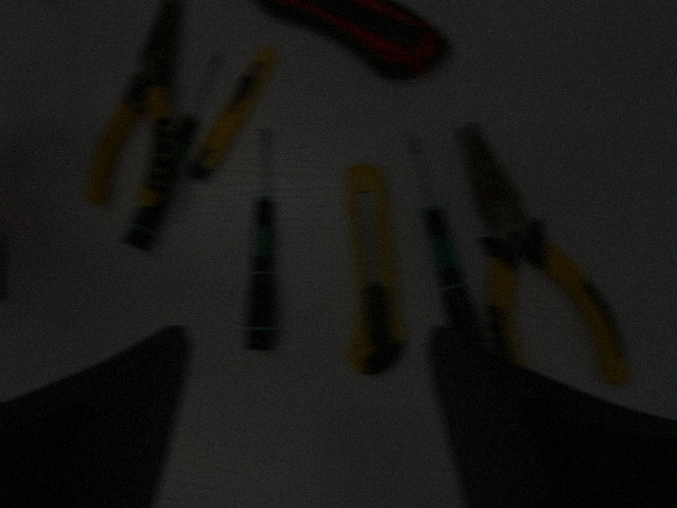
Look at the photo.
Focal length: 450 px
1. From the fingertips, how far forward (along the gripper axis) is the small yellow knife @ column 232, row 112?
about 7.8 inches
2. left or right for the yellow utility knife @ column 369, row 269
right
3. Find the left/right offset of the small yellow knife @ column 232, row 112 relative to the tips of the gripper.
left: 2.0 inches
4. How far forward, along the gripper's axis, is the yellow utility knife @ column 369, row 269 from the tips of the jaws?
about 3.9 inches
